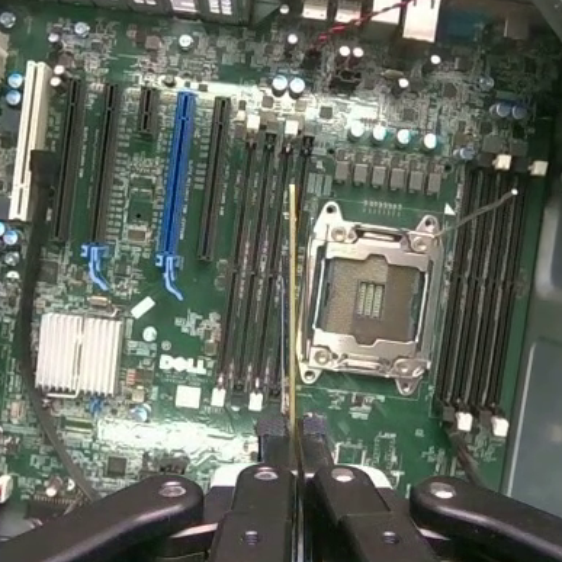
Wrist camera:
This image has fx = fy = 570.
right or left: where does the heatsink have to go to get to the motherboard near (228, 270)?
Right.
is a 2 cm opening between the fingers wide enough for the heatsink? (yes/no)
No.
